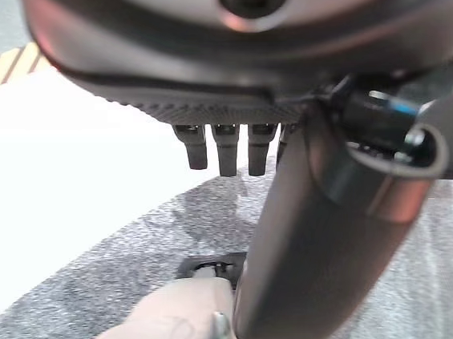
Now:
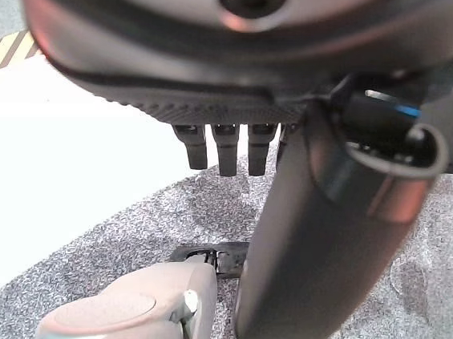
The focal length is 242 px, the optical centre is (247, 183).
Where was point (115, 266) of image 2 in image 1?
[122, 280]
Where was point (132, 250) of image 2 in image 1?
[139, 264]
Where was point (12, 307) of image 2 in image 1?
[20, 325]
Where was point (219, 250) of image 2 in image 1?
[227, 262]
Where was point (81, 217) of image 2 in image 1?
[87, 232]
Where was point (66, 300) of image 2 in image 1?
[75, 317]
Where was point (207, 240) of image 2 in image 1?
[213, 251]
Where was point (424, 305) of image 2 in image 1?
[431, 309]
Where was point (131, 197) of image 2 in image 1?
[137, 210]
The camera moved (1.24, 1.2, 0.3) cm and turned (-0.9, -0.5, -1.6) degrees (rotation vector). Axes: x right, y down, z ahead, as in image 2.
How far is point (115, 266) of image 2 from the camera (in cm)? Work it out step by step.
In image 1: (122, 280)
Lens distortion: small
Without the rotation = (122, 280) rotated by (0.9, 0.5, 1.6) degrees = (123, 272)
Disparity in x = 123 − 115 = 8 px, too small to triangulate
Estimated depth ≈ 42.7 cm
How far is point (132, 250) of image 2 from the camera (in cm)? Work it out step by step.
In image 1: (139, 264)
Lens distortion: small
Without the rotation = (139, 264) rotated by (0.9, 0.5, 1.6) degrees = (140, 257)
Disparity in x = 140 − 132 = 8 px, too small to triangulate
Estimated depth ≈ 43.6 cm
